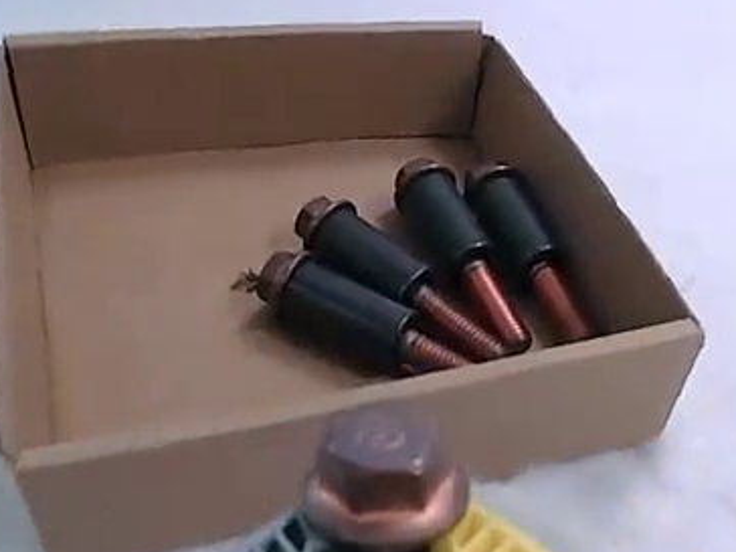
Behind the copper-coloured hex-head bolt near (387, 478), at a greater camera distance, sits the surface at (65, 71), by 0.232 m.
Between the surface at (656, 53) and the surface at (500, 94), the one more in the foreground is the surface at (500, 94).
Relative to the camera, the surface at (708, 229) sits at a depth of 0.336 m.
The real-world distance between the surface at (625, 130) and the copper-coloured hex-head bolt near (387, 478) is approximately 0.310 m.
